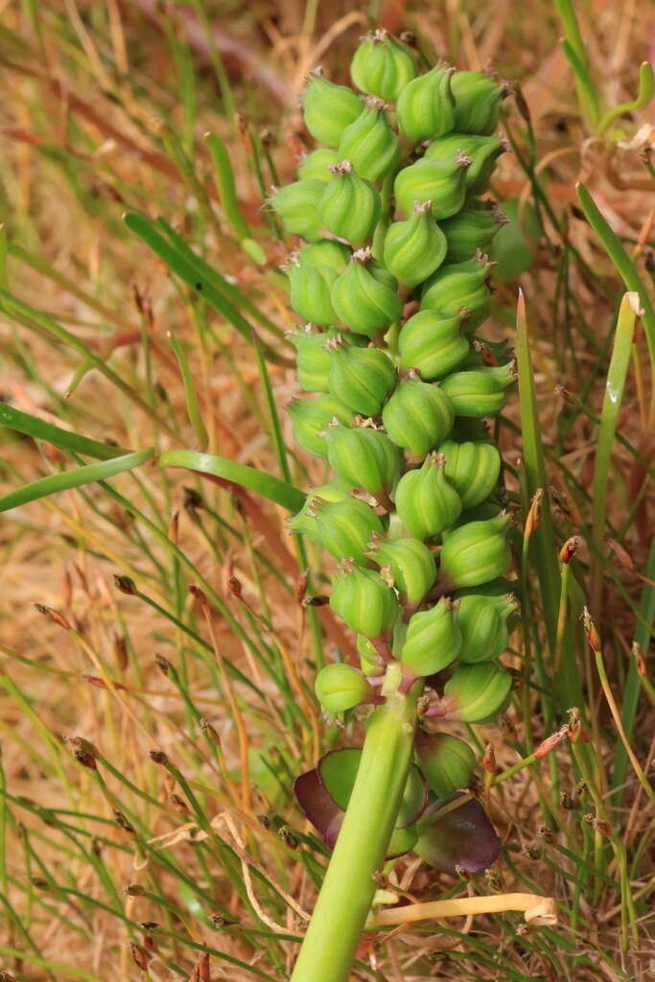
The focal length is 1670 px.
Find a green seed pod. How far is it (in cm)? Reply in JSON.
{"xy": [427, 499], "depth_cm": 13.9}
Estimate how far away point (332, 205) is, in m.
0.149
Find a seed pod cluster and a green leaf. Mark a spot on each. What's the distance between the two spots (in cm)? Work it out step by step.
Seed pod cluster: at (401, 384), depth ≈ 14.4 cm
Green leaf: at (237, 476), depth ≈ 15.1 cm
Difference across the image ≈ 1.6 cm
Depth difference = 15.1 - 14.4 = 0.7 cm
Distance = √(difference across the image² + depth difference²) = √(1.6² + 0.7²) = 1.7 cm
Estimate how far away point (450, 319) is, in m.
0.144
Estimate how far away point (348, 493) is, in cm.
14.6
